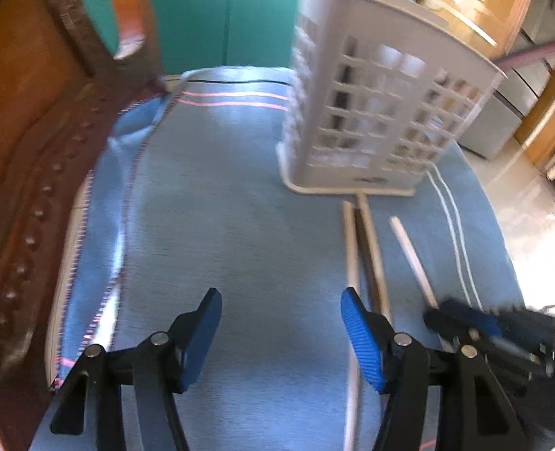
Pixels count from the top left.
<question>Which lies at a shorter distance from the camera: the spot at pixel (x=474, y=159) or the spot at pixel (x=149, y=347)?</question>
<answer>That would be the spot at pixel (x=149, y=347).</answer>
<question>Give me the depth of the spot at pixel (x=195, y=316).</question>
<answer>Maybe 0.087 m.</answer>
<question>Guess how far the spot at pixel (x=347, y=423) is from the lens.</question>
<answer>Somewhere near 0.107 m.</answer>
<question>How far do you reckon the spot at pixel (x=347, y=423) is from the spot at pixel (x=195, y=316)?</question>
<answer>I'd say 0.117 m.</answer>
